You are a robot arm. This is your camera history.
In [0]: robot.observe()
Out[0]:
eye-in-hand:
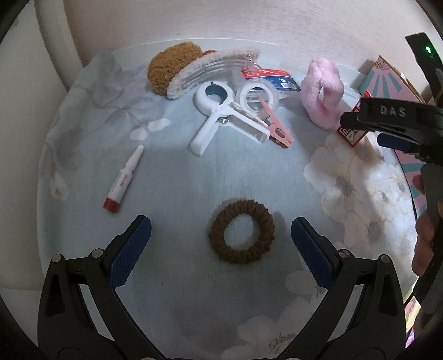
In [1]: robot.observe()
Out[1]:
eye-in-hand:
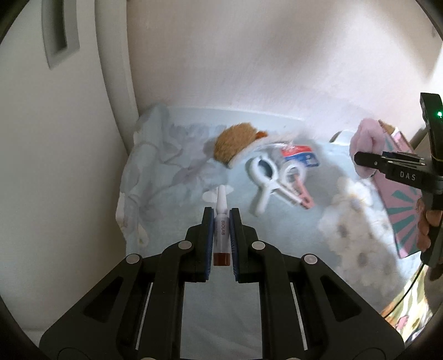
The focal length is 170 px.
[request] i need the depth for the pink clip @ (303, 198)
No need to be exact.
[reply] ~0.23 m
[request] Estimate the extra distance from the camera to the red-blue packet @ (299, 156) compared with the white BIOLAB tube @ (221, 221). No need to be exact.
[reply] ~0.15 m
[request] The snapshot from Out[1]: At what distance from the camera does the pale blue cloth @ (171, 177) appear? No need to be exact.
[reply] ~0.23 m
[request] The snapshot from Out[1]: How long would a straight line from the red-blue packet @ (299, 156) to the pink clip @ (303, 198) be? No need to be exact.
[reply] ~0.08 m
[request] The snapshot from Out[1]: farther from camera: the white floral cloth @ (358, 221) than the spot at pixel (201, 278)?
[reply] Yes
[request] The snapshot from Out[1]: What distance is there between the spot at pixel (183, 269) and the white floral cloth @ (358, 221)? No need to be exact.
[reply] ~0.30 m
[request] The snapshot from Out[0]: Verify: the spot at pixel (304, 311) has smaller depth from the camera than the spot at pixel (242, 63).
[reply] Yes
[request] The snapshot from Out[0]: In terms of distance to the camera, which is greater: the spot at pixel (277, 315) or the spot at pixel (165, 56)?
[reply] The spot at pixel (165, 56)
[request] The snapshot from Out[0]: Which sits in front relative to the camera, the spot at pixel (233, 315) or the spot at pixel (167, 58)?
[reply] The spot at pixel (233, 315)
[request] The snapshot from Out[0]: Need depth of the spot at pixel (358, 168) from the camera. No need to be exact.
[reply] ~0.16 m
